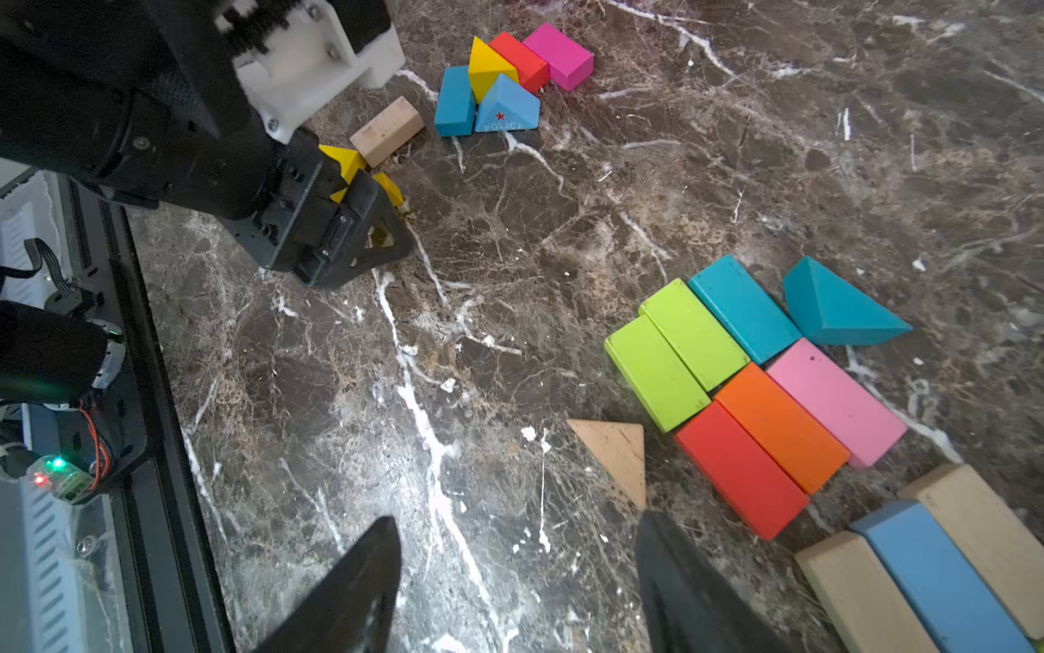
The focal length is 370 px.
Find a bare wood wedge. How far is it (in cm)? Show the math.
Position in the image: (616, 459)
Edge pixels: (603, 466), (644, 435)
Apparent span = √((644 − 603)² + (466 − 435)²) = 51 px
True span ≈ 2.6 cm
Depth = focal length × true span ÷ apparent span = 370 × 2.6 ÷ 51 = 18.9 cm
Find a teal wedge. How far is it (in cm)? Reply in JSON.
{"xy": [836, 308], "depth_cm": 19.2}
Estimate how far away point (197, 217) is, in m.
0.349
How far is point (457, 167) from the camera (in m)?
0.307
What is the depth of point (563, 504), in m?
0.215
